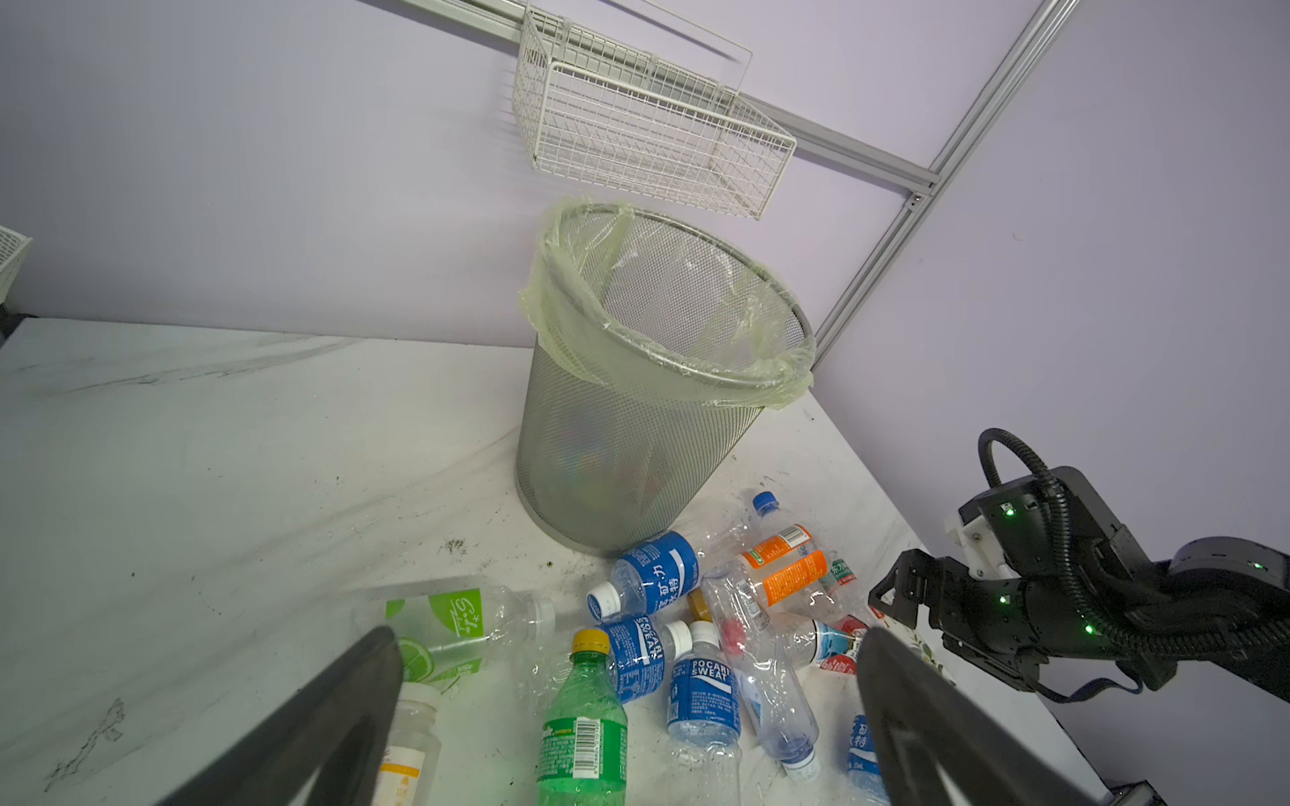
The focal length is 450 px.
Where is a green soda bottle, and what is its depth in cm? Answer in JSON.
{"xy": [584, 731], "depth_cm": 30.6}
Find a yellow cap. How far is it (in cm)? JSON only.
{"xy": [588, 642], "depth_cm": 36.3}
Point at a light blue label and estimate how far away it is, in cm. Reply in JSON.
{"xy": [633, 639], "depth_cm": 40.0}
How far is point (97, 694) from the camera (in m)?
0.314
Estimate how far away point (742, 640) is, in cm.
42.3
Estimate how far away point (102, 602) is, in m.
0.347
